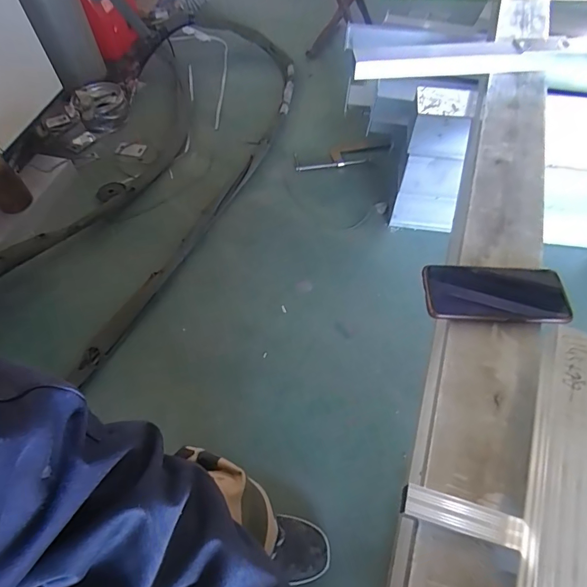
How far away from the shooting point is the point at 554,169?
2.863 feet

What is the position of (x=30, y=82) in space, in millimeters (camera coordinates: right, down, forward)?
(-786, -630, 1210)

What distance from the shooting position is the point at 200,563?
0.249 meters

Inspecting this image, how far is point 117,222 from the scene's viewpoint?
42.98 inches

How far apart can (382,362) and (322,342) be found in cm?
13.5

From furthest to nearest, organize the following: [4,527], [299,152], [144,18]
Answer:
1. [144,18]
2. [299,152]
3. [4,527]

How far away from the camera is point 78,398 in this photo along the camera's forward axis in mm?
258

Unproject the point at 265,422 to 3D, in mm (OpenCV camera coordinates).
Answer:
(-57, 260, 811)

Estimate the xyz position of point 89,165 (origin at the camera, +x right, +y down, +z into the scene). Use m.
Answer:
(-0.589, -0.368, 1.170)

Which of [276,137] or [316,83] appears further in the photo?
[316,83]

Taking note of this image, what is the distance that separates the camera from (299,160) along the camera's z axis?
1197 millimetres

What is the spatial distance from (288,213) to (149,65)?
2.577 feet

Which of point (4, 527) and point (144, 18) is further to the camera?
point (144, 18)

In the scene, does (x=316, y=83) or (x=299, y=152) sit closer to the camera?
(x=299, y=152)

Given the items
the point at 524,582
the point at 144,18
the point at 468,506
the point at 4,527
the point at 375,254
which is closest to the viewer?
the point at 4,527

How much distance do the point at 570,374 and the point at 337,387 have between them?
20.22 inches

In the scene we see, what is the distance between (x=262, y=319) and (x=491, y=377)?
582mm

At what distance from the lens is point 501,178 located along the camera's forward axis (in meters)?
0.596

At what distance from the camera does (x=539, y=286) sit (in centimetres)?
48.6

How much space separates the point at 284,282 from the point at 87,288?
0.517 m

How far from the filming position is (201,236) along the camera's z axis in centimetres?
105.8

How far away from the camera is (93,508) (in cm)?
24.3

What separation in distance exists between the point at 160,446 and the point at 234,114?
3.930 ft
